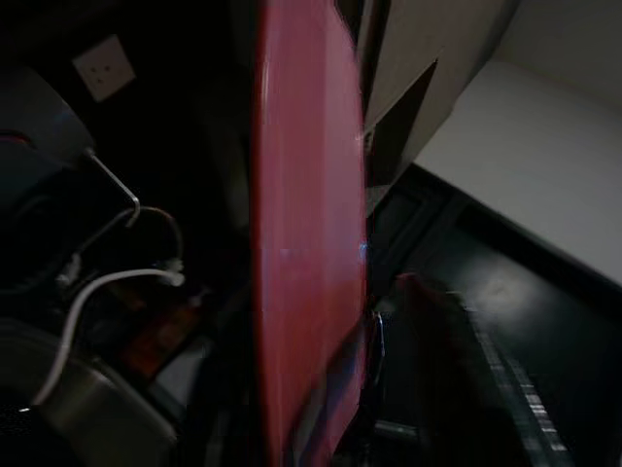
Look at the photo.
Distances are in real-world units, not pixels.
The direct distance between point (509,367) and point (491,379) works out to 0.5 cm.
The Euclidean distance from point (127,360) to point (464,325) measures 97.0 cm.
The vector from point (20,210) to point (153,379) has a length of 70.3 cm.
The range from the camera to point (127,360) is 88.6 cm.
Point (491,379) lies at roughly 6.5 cm from the camera.
